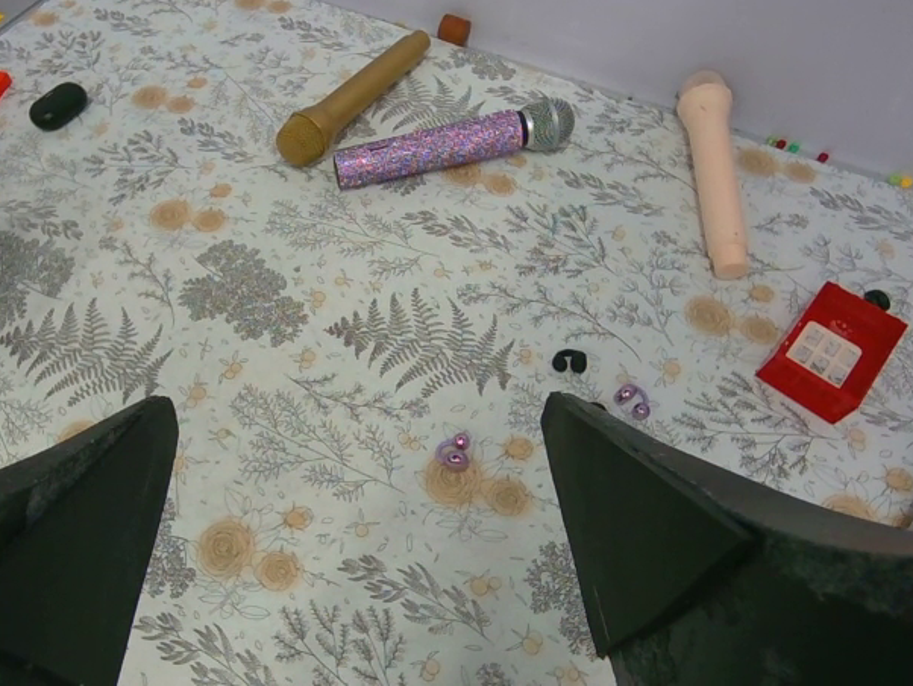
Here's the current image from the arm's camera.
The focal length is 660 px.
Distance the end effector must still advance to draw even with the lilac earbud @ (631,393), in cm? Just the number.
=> 20.8
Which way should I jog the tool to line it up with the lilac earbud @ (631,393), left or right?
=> right
